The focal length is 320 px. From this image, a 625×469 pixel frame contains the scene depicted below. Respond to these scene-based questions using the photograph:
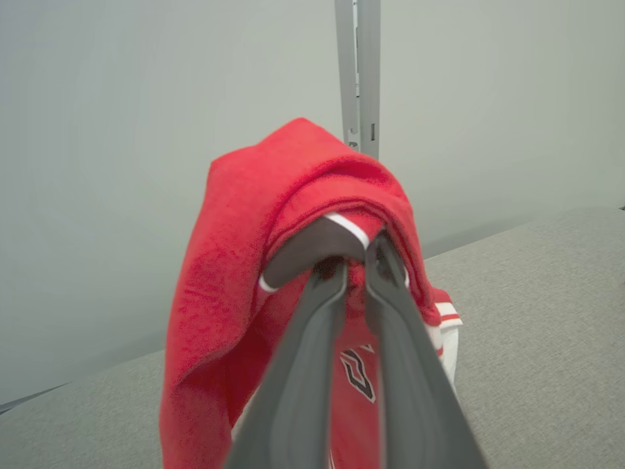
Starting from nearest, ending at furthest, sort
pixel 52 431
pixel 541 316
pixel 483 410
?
pixel 483 410
pixel 52 431
pixel 541 316

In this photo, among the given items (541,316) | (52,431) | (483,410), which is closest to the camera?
(483,410)

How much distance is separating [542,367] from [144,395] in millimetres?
485

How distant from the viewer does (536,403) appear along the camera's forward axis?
0.330m

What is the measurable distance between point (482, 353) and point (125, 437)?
1.381ft

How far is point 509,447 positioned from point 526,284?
0.243 m

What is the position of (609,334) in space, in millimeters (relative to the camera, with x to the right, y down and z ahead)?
(401, 137, 385)

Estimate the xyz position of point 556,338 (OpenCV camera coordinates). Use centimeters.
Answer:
(32.8, 14.1, 39.3)

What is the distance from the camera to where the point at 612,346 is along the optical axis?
1.221 ft

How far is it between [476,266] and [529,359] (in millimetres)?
149

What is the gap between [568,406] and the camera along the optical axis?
32.4 centimetres

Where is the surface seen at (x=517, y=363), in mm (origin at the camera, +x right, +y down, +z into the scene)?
(256, 162, 372)

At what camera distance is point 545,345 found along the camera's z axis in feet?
1.272

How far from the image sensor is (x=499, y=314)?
437mm

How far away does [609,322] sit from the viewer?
396mm

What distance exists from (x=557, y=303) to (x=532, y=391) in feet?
0.556

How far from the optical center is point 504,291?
0.460 metres

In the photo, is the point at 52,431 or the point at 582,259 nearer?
the point at 52,431

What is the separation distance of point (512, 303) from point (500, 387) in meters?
0.147

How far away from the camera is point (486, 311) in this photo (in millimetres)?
443

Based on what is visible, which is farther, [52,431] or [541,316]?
[541,316]

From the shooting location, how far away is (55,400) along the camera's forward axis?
1.329 feet

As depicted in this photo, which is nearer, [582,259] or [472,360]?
[472,360]
